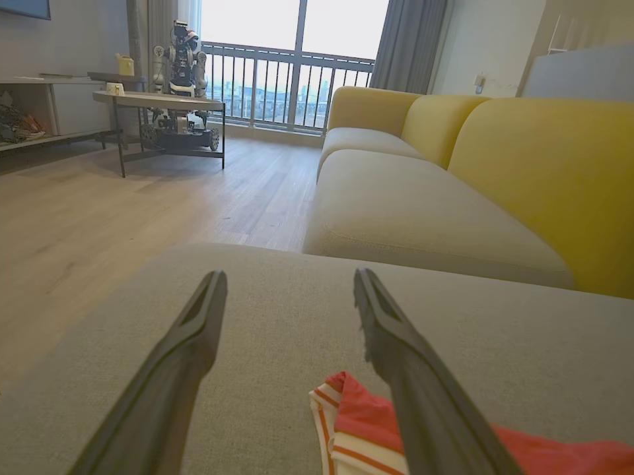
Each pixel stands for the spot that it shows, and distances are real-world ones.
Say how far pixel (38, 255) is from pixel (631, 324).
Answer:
The direct distance between pixel (38, 255) and pixel (631, 324) works out to 1493 mm.
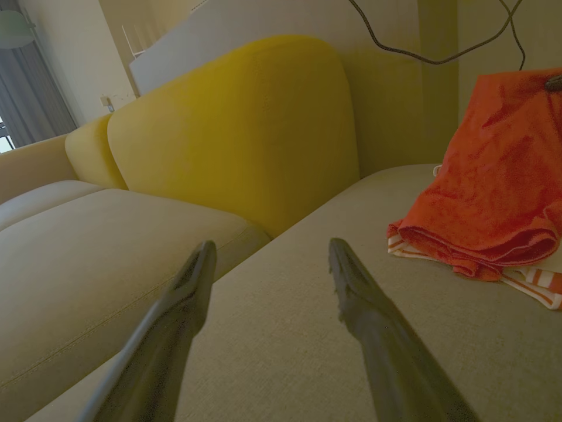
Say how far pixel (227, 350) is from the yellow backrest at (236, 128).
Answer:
The direct distance between pixel (227, 350) and the yellow backrest at (236, 128) works out to 435 mm.
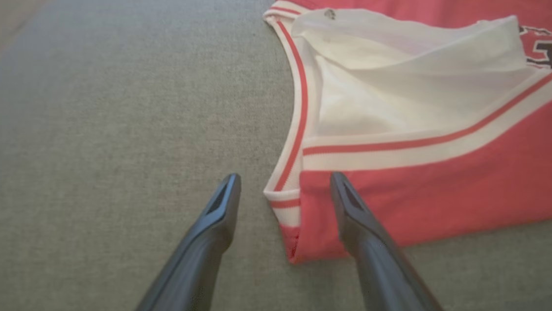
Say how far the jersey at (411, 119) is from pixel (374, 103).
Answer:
The direct distance between the jersey at (411, 119) and pixel (374, 103) works out to 23 mm.
